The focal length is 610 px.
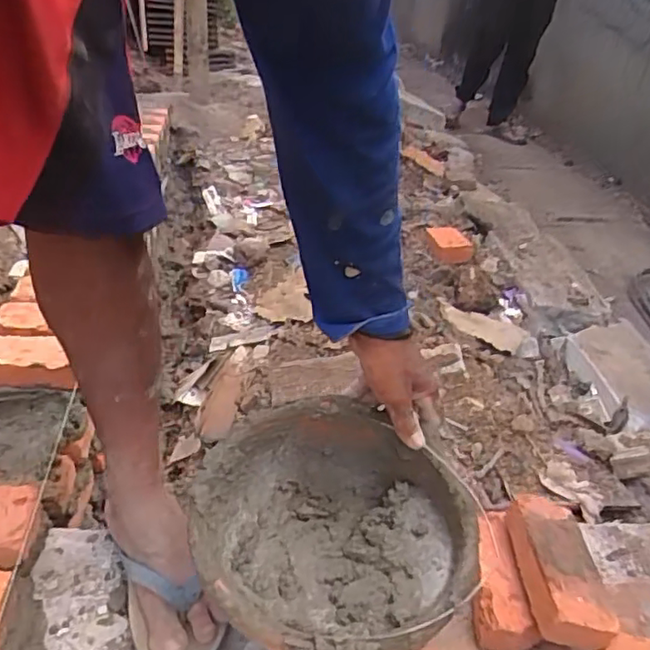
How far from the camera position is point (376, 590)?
0.56 m

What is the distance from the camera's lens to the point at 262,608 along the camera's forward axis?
53.6 cm

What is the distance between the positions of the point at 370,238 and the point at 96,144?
243 mm

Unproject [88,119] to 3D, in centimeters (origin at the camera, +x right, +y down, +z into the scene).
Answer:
(-19.5, -17.0, 50.2)

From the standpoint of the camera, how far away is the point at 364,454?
652 mm

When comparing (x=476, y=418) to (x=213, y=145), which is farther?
(x=213, y=145)

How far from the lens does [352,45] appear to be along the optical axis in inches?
16.60

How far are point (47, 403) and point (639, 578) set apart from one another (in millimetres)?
857

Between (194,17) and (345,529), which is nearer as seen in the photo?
(345,529)

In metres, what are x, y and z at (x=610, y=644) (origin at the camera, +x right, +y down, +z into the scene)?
(0.298, 0.334, 0.635)

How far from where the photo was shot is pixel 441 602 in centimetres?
53.2

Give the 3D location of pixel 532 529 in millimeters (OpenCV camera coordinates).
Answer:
(239, 235, 701)

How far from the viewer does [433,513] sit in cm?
60.8

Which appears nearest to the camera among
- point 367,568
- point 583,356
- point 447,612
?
point 447,612

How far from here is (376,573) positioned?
0.58m

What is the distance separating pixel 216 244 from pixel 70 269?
1.03m

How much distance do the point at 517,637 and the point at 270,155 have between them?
1933 millimetres

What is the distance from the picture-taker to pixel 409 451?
61.4 cm

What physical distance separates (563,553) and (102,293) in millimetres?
575

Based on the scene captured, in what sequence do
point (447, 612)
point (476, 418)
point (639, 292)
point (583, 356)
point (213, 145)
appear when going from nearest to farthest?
point (447, 612) → point (476, 418) → point (583, 356) → point (639, 292) → point (213, 145)

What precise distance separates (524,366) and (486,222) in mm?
816

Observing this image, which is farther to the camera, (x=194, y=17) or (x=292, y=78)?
(x=194, y=17)

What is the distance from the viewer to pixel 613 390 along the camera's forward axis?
3.902ft
